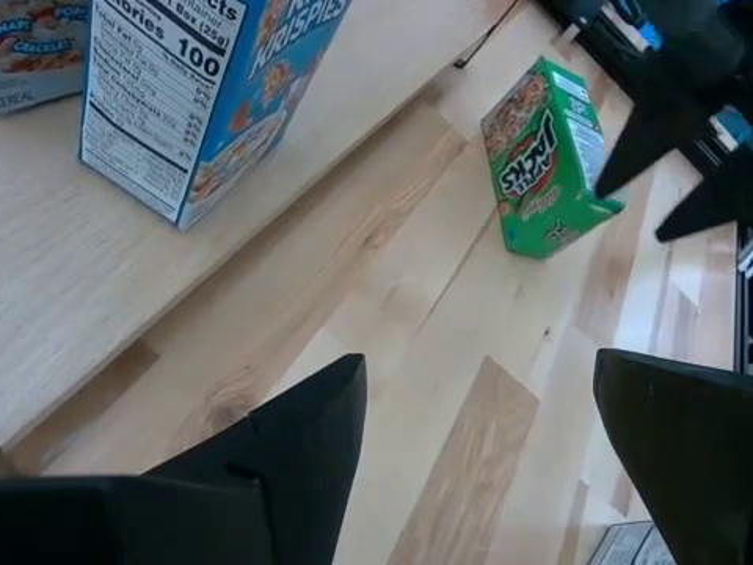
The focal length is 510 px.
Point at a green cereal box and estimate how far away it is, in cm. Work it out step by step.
Location: (542, 124)
Endpoints: (491, 173), (603, 139)
Span in pixels = sqrt((603 - 491)^2 + (173 - 139)^2) = 117 px
Real span ≈ 8.4 cm
Distance from the camera = focal length * real span / span in pixels = 510 * 8.4 / 117 = 36.6 cm
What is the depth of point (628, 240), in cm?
46.2
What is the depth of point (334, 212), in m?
0.290
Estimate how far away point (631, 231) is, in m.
0.472
